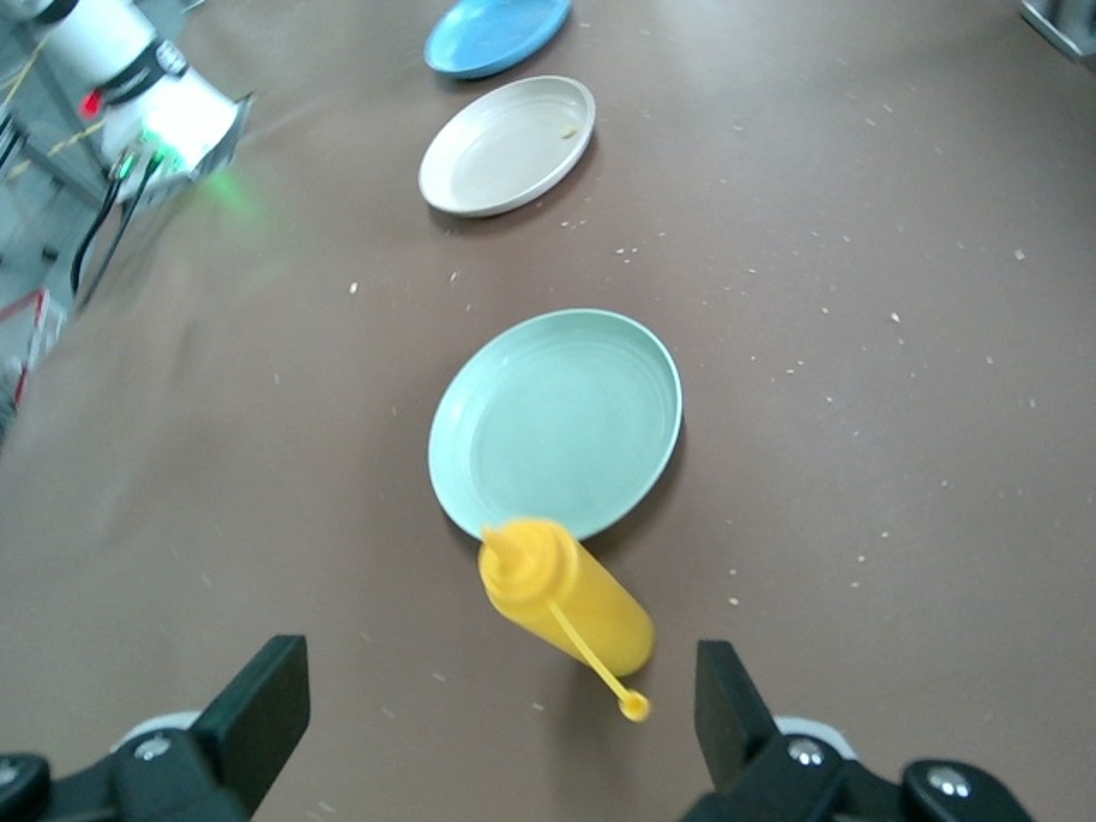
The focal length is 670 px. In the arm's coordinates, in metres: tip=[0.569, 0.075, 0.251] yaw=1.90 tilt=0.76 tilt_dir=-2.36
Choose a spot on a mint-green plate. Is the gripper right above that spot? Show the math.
Mint-green plate: pixel (557, 423)
Spot straight below the gripper: (644, 714)
Gap right in the picture ≈ -0.086 m
Gap up in the picture ≈ 0.225 m
Picture right, in the arm's axes = (cos(yaw), sin(yaw)) = (cos(1.90), sin(1.90)) = (-0.323, 0.946)
Picture up, in the arm's axes = (-sin(yaw), cos(yaw)) = (-0.946, -0.323)
Move = gap right * picture right + gap up * picture up = -0.086 * (-0.323, 0.946) + 0.225 * (-0.946, -0.323) = (-0.185, -0.154) m
Target = tip + move = (0.569, 0.075) + (-0.185, -0.154) = (0.384, -0.079) m
Length of the move = sqrt((-0.185)^2 + (-0.154)^2) = 0.241 m
Lined up (within 0.02 m)? 0.241 >= 0.02, so no
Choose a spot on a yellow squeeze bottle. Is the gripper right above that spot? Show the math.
Yellow squeeze bottle: pixel (545, 583)
Spot straight below the gripper: (644, 714)
Gap right in the picture ≈ -0.036 m
Gap up in the picture ≈ 0.053 m
Picture right, in the arm's axes = (cos(yaw), sin(yaw)) = (cos(1.90), sin(1.90)) = (-0.323, 0.946)
Picture up, in the arm's axes = (-sin(yaw), cos(yaw)) = (-0.946, -0.323)
Move = gap right * picture right + gap up * picture up = -0.036 * (-0.323, 0.946) + 0.053 * (-0.946, -0.323) = (-0.039, -0.051) m
Target = tip + move = (0.569, 0.075) + (-0.039, -0.051) = (0.530, 0.024) m
Length of the move = sqrt((-0.039)^2 + (-0.051)^2) = 0.064 m
Lined up (within 0.02 m)? 0.064 >= 0.02, so no
